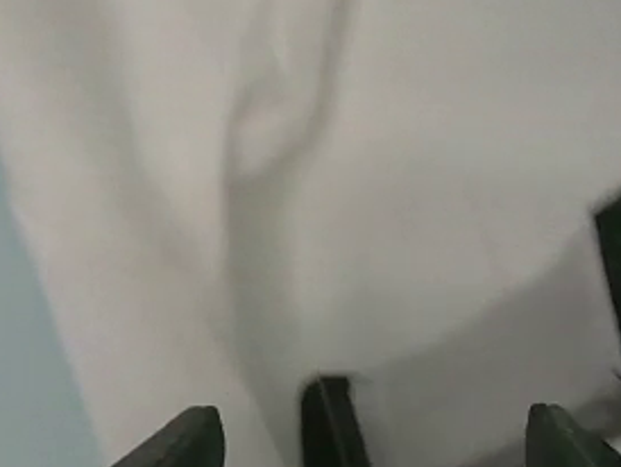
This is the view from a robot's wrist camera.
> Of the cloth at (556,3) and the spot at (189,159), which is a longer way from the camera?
spot at (189,159)
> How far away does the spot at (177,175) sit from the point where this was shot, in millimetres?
220
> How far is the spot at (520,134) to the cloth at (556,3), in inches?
1.0
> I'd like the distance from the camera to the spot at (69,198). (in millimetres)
235
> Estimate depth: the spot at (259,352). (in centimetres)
21.2
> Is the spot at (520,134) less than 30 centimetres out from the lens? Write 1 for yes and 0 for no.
1
